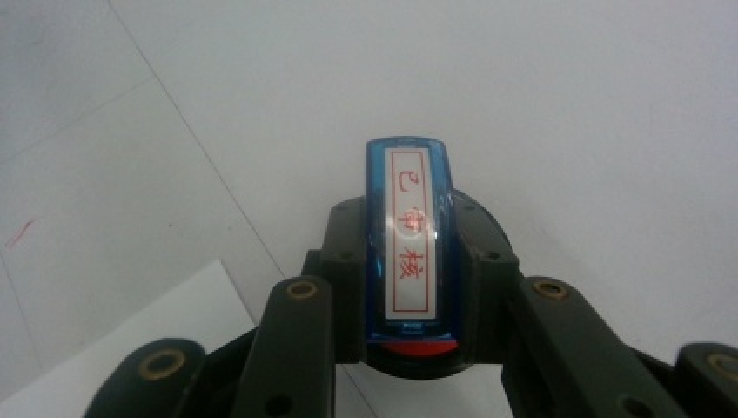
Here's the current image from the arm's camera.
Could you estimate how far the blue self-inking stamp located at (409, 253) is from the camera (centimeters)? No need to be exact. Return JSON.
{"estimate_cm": 9}

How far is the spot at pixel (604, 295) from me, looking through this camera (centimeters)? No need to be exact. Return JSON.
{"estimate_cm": 14}

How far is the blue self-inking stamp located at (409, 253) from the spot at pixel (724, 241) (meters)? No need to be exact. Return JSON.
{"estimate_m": 0.14}

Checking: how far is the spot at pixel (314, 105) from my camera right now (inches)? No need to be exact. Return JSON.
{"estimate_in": 7}

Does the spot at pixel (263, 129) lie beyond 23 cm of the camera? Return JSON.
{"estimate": false}

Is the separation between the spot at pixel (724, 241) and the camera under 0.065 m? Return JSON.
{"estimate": false}

